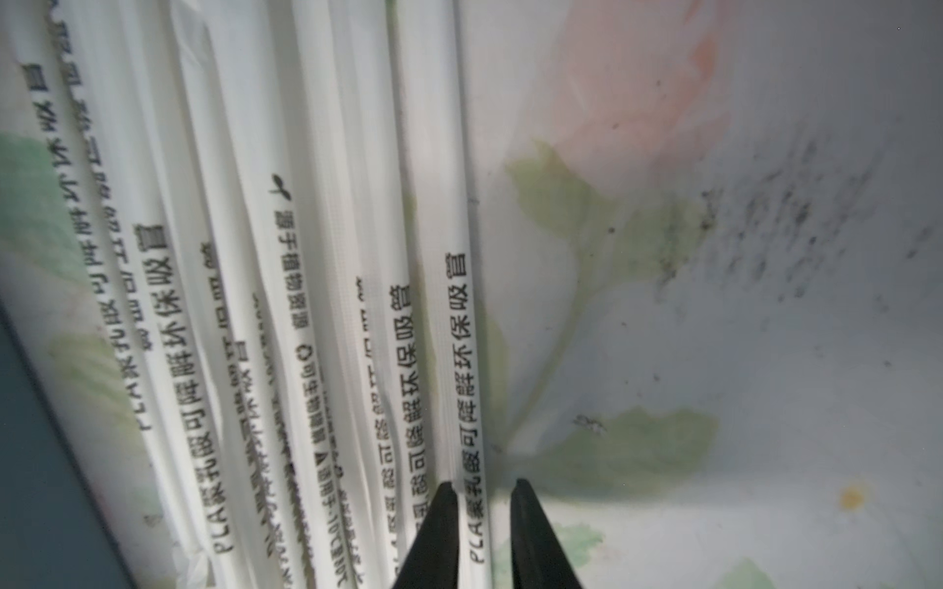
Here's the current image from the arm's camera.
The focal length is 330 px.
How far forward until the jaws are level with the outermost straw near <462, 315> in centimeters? About 1.7 cm.
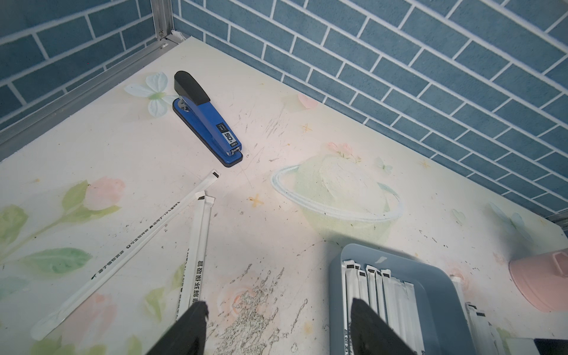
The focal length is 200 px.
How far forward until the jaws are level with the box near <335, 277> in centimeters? About 12.3 cm.
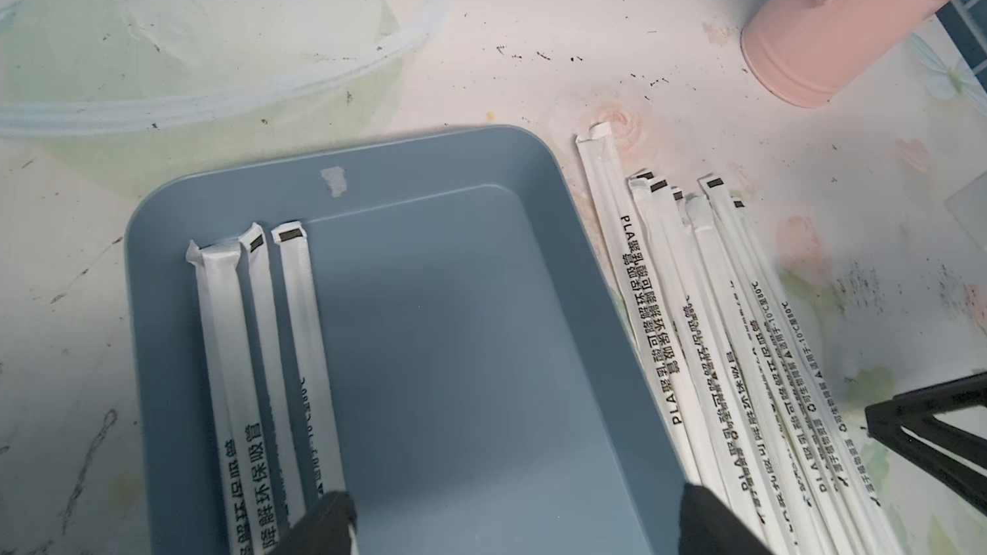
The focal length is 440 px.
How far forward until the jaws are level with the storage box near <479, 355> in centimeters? About 10.9 cm.
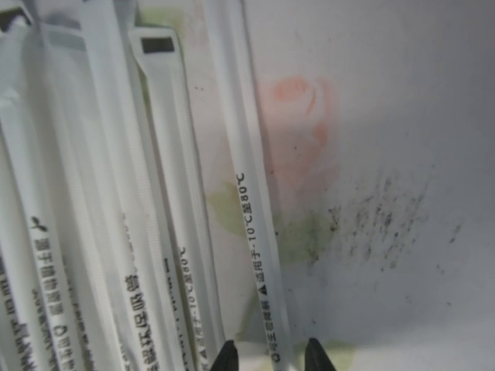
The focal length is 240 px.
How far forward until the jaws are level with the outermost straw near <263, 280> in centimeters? About 1.5 cm.
